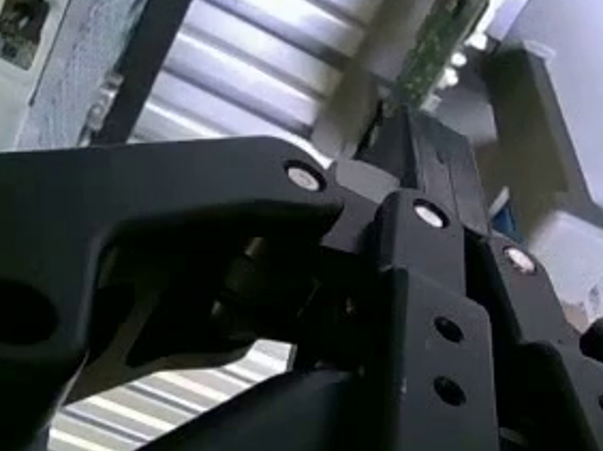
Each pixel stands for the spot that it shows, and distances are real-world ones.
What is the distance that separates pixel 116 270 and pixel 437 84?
0.217 m

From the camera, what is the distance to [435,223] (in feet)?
0.389

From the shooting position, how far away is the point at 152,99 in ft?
1.298

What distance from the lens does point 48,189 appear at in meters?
0.087

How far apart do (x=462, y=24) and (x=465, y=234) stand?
177 mm

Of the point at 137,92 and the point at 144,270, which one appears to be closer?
the point at 144,270

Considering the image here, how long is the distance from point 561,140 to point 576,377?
0.690ft

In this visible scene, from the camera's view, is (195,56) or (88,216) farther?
(195,56)

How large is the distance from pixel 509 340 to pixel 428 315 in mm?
19

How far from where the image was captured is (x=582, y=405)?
0.290ft

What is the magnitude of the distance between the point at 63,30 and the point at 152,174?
0.118m

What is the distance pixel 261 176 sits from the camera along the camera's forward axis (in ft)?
0.355

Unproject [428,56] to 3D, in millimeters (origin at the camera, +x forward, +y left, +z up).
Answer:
(309, -47, 63)

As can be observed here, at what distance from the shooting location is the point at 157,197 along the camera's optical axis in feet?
0.309

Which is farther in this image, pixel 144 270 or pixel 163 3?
pixel 163 3

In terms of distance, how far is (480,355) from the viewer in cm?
8.9

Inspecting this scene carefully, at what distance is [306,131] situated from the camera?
39.9 cm

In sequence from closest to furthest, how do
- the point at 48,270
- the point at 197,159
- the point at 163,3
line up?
1. the point at 48,270
2. the point at 197,159
3. the point at 163,3

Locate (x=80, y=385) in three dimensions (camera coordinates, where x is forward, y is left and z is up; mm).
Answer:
(93, 23, -17)

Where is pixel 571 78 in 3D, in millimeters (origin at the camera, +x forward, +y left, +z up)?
(362, -120, 65)

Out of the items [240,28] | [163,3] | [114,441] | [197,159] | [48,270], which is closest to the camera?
[48,270]

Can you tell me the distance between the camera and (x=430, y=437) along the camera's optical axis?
0.073 metres

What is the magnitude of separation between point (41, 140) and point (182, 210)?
0.172 m
